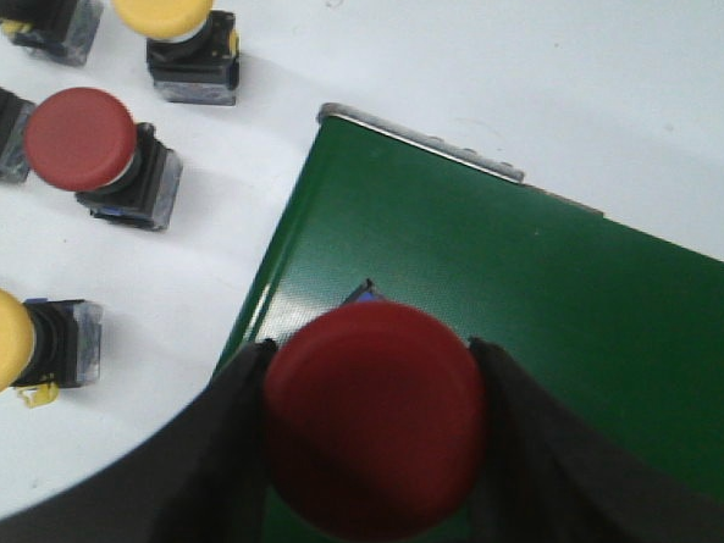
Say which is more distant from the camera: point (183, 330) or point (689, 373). point (183, 330)
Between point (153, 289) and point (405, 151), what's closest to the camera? point (405, 151)
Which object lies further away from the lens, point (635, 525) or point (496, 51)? point (496, 51)
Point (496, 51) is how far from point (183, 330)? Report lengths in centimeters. 20.7
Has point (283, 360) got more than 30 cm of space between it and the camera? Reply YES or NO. NO
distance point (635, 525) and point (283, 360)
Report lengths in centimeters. 6.1
